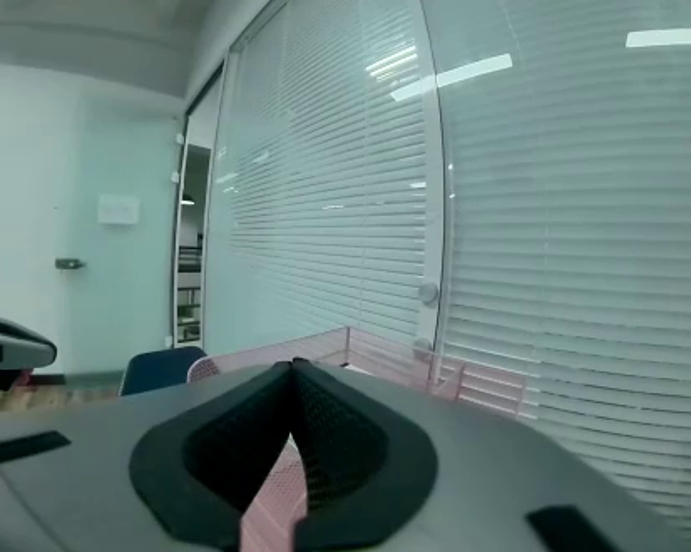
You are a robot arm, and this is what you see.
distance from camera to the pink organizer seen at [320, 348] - 18.0 in
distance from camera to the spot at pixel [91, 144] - 43.0 in
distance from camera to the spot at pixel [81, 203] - 44.5 in
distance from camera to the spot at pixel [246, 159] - 35.1 in
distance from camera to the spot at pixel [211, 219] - 43.9 in
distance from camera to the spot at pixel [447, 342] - 17.1 in
